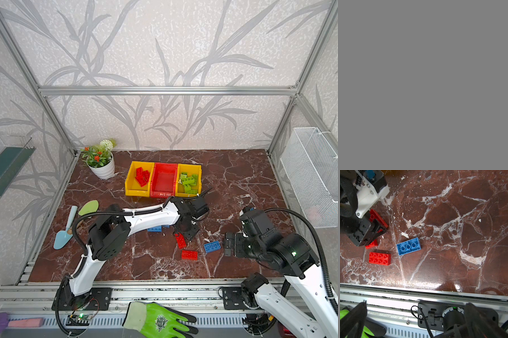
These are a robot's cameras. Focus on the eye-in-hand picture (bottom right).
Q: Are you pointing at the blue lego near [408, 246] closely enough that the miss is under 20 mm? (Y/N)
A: N
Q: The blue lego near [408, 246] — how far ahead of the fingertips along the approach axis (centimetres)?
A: approximately 19.5 cm
